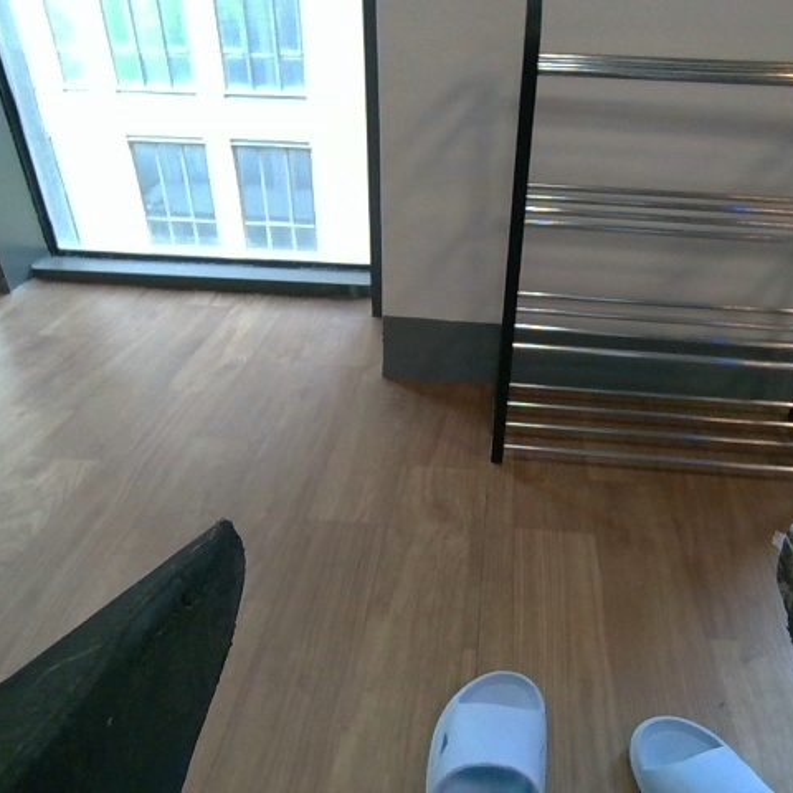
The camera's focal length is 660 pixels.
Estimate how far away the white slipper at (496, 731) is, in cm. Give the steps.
True size ≈ 10.0 cm
Opposite edges: (435, 731), (546, 731)
Size in pixels = 546 - 435 = 111 px
Depth = focal length · true size / size in pixels = 660 · 10.0 / 111 = 59.5 cm
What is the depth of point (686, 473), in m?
0.914
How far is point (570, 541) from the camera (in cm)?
81.1
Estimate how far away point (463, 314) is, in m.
1.045
